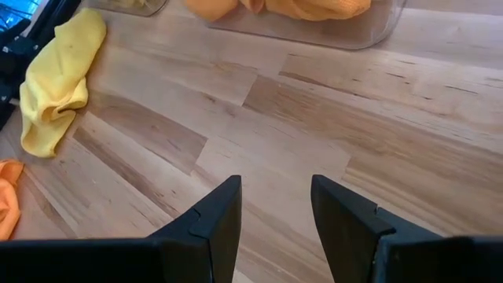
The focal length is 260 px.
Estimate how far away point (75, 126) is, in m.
0.382
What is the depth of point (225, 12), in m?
0.297
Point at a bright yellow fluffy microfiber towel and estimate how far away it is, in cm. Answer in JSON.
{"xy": [53, 90], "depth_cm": 38.1}
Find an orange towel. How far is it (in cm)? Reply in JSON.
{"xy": [11, 167], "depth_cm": 39.4}
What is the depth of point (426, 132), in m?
0.189
